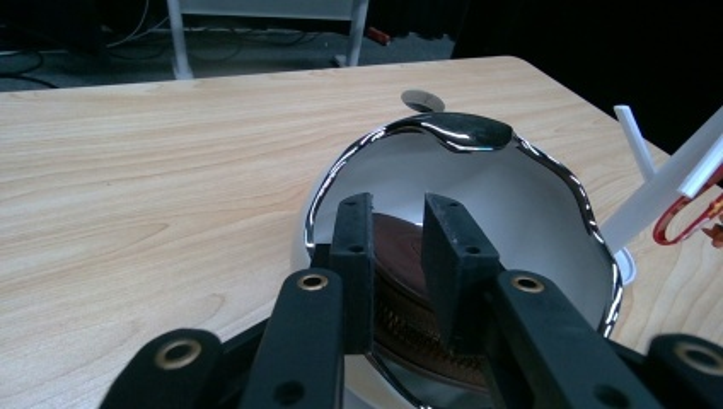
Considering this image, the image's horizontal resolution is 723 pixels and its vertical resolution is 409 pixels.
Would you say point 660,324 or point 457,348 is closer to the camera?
point 457,348

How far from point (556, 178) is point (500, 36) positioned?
118.9cm

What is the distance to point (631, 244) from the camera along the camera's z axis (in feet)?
1.001

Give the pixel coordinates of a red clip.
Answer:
[688,215]

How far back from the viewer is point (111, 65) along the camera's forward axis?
159.9 cm

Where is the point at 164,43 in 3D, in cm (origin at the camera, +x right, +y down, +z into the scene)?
(-97.7, -80.1, 182.0)

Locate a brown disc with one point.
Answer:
(396, 244)

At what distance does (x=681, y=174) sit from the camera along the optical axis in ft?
0.673

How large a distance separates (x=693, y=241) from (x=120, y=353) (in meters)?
0.435

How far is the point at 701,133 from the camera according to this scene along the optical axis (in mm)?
195

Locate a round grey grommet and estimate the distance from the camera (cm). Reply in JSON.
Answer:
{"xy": [422, 101], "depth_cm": 40.3}

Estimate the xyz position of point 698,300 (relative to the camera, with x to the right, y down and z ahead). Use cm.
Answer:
(25.1, 7.2, 27.4)

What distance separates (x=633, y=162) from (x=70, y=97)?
546 mm

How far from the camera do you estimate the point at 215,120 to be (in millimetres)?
314

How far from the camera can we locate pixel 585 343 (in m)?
0.055

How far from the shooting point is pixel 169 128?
0.296 m

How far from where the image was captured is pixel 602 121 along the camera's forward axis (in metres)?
0.461

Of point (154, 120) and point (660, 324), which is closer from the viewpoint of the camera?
point (660, 324)

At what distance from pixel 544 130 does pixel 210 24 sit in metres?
2.047

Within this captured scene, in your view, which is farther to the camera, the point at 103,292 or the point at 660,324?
the point at 660,324
